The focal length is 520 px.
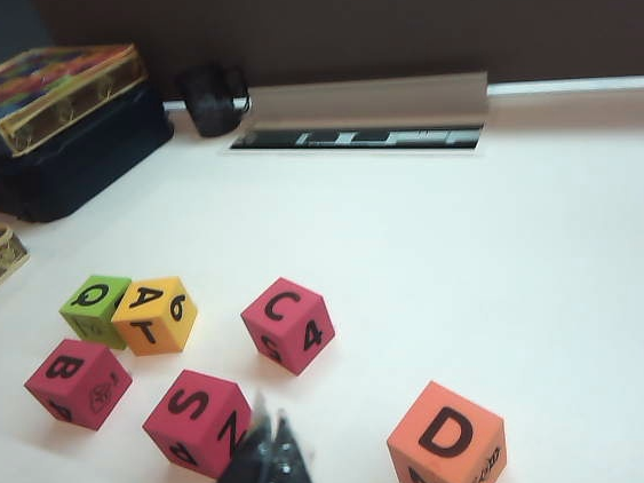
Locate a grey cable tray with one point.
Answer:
[366,102]

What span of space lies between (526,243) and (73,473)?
43.2 centimetres

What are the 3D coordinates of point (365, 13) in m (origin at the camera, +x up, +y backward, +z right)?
(0.306, -0.692, 0.058)

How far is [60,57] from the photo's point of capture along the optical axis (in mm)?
900

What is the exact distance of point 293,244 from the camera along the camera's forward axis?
1.879 feet

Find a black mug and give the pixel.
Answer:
[211,97]

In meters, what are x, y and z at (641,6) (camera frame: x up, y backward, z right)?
(0.259, -0.569, 0.352)

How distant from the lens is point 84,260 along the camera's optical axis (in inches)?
25.61

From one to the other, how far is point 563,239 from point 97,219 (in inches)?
23.08

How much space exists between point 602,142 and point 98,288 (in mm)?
555

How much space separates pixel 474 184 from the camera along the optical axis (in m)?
0.576

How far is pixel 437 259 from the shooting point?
50.0cm

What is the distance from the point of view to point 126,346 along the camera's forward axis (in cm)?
50.9

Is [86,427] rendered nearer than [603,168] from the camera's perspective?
Yes

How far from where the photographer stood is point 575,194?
1.716 feet

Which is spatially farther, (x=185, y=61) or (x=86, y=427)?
(x=185, y=61)

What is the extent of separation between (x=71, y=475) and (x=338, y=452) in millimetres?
214

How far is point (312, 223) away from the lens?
0.594 metres

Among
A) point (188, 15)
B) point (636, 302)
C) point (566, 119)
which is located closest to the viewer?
point (636, 302)

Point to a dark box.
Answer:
(70, 156)
